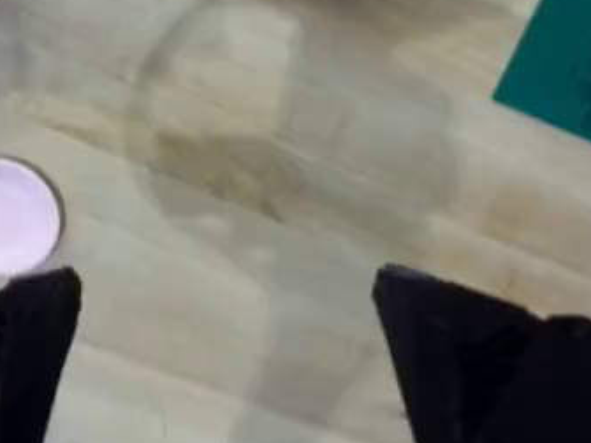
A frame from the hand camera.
Query: How far is the pink plate located at [0, 211] from me, looking through this camera?
Result: 40.5 cm
Query: What's the depth of the point at [567, 101] in this frame?
Result: 44.7 cm
Query: Does the point at [231, 368] appear closer to the camera than the point at [173, 34] in this picture? (Y/N)
Result: N
Query: how far away is the point at [248, 34] from the camera in this shot
Result: 40.6 cm
Query: How far is the point at [173, 34] located from the pink plate located at [0, 211]?
Result: 16.1 cm
